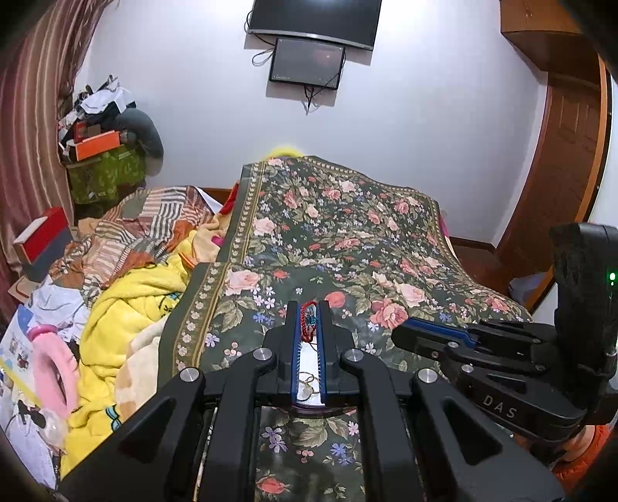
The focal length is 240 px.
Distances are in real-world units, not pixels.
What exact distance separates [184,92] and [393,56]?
4.356ft

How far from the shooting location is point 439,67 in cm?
106.7

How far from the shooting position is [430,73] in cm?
110.0

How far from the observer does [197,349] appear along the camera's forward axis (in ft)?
0.74

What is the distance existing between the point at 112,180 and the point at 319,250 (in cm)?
126.6

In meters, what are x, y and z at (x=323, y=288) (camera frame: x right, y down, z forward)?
(0.018, 0.054, 0.323)

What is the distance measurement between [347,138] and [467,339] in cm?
146.7

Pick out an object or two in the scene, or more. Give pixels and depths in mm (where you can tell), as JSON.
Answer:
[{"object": "yellow blanket", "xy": [131, 309], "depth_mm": 294}, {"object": "red beaded bracelet", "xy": [308, 324]}]

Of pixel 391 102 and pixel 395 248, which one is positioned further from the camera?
pixel 391 102

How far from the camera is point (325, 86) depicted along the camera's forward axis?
1114 mm

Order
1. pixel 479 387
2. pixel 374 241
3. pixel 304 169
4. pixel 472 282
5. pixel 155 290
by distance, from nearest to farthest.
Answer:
pixel 479 387 → pixel 155 290 → pixel 374 241 → pixel 472 282 → pixel 304 169

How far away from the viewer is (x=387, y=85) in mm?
1171

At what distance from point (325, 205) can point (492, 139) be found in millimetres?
1747

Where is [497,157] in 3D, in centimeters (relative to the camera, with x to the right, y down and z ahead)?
(159.1, -77.8, 143.5)

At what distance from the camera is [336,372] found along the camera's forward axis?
77 mm

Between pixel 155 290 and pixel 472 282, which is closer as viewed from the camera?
pixel 155 290

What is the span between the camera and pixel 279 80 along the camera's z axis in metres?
1.08

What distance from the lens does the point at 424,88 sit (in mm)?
1168
